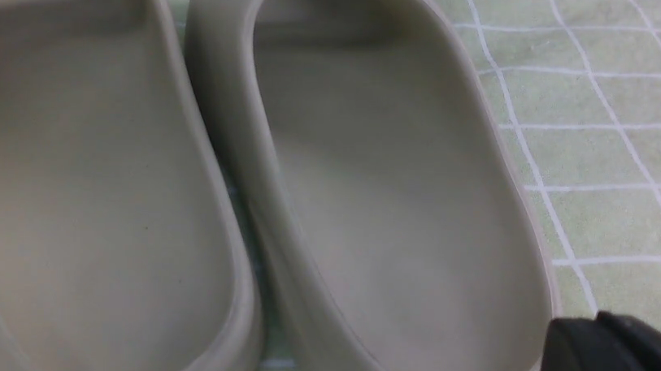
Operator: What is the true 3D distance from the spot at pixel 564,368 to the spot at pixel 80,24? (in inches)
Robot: 10.2in
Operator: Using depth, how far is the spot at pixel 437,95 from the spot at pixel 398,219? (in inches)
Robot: 2.3in
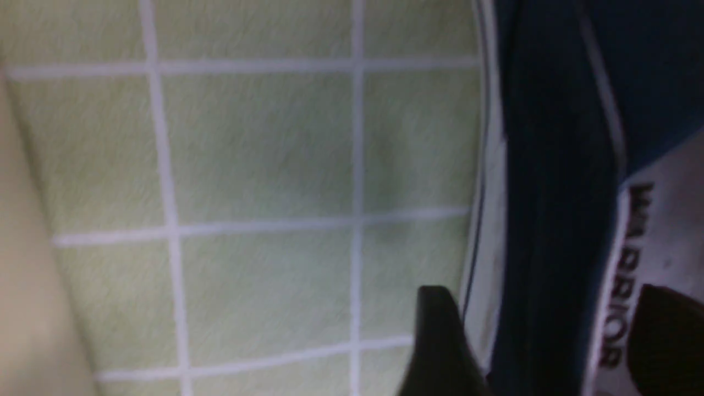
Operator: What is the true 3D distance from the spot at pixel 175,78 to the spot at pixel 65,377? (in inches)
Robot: 3.1in
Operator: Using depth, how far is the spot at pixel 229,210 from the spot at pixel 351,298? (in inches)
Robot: 1.7in
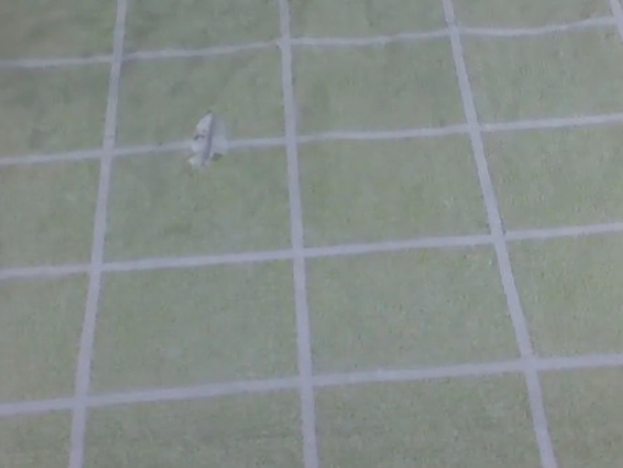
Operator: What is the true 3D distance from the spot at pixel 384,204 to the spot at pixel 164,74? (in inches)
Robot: 3.2in
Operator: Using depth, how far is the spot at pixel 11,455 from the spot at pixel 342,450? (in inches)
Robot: 2.7in
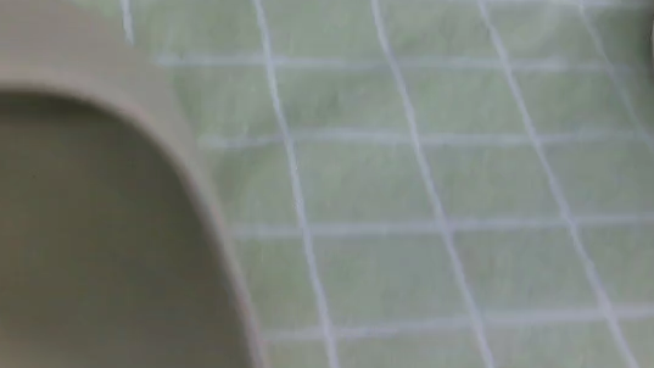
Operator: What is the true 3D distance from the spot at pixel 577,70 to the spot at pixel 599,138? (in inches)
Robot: 1.5in
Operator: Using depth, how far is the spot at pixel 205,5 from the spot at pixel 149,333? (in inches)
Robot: 6.2in
